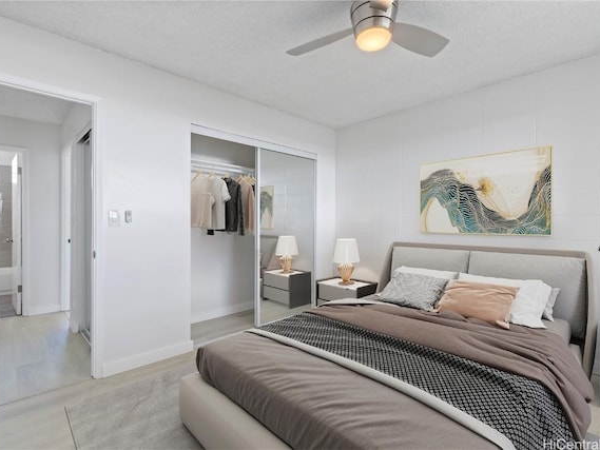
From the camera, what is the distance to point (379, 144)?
4.08m

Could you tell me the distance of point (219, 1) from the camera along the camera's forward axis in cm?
198

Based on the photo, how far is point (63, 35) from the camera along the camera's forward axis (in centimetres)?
233

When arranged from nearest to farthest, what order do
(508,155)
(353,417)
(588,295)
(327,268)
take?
1. (353,417)
2. (588,295)
3. (508,155)
4. (327,268)

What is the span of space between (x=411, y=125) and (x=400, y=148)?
0.89 feet

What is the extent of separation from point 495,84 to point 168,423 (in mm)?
3891

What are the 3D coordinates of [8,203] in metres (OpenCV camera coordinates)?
(-4.07, -0.30, 4.43)

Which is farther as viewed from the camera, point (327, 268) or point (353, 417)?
point (327, 268)

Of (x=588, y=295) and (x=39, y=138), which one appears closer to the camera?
(x=588, y=295)

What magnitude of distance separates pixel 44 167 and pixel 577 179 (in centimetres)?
584

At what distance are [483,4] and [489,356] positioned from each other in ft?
6.73

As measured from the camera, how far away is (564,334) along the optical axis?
7.44 feet

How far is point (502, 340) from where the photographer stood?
1.86m

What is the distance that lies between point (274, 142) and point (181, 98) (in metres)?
1.18

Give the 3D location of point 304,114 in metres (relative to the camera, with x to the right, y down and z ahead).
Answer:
(0.05, -1.37, 3.99)

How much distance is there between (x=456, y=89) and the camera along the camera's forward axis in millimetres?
3249

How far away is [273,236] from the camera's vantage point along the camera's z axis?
3.88m

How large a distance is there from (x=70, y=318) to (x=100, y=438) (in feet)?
7.81

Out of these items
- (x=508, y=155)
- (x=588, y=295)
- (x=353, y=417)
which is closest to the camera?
(x=353, y=417)

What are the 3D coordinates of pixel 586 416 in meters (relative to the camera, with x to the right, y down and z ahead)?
(1.39, 0.93, 1.60)

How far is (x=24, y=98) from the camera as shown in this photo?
337 centimetres

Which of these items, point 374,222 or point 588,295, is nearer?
point 588,295

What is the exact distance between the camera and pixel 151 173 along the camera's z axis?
9.22 ft
